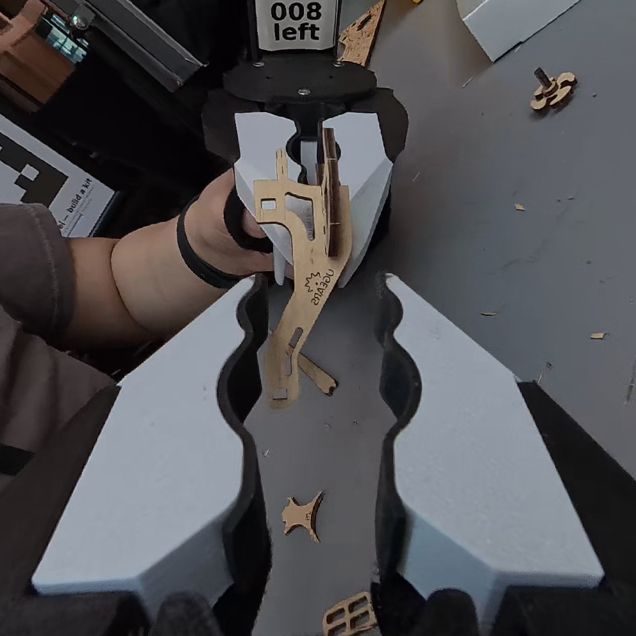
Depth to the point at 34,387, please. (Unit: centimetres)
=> approximately 35.5 cm
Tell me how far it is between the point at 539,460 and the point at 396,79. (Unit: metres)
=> approximately 0.396 m
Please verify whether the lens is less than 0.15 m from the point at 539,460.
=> yep
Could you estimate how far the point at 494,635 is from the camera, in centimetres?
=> approximately 6.5 cm
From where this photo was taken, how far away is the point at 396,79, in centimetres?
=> approximately 41.2 cm
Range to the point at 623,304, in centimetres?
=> approximately 17.3 cm
